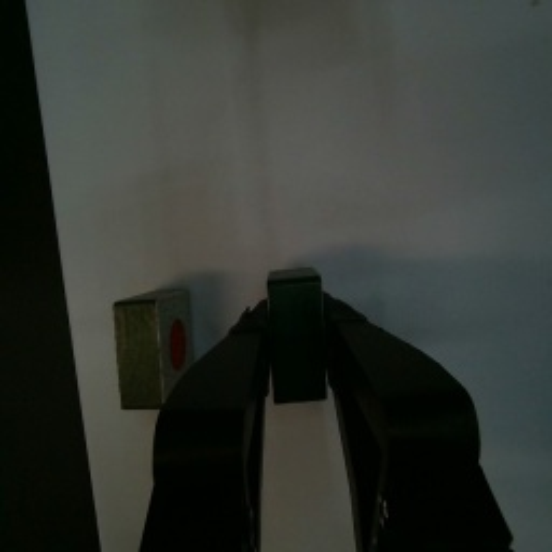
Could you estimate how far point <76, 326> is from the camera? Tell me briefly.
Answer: It's about 7.3 inches away.
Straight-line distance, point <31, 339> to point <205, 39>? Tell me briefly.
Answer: My estimate is 6.3 inches.
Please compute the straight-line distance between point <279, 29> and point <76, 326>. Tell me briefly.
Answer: That's roughly 6.4 inches.
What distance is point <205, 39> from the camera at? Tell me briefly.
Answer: Around 7.2 inches.
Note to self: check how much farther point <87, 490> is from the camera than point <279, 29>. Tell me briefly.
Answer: Close to 1.3 inches.
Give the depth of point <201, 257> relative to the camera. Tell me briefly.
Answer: 7.5 inches or so.
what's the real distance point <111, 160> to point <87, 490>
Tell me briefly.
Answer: I get 6.0 inches.
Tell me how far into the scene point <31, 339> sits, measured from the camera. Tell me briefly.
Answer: The camera is 7.5 inches from point <31, 339>.
